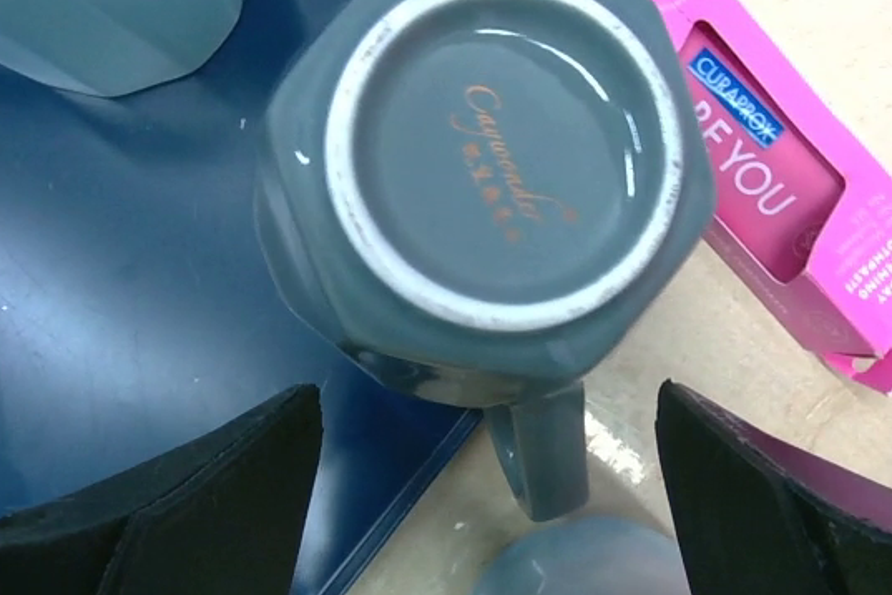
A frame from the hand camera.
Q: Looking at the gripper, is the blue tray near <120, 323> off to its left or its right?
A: Left
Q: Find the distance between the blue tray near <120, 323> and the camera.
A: 18.9cm
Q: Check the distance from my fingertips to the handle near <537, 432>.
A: 2.9cm
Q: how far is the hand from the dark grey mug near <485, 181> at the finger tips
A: 7.4cm
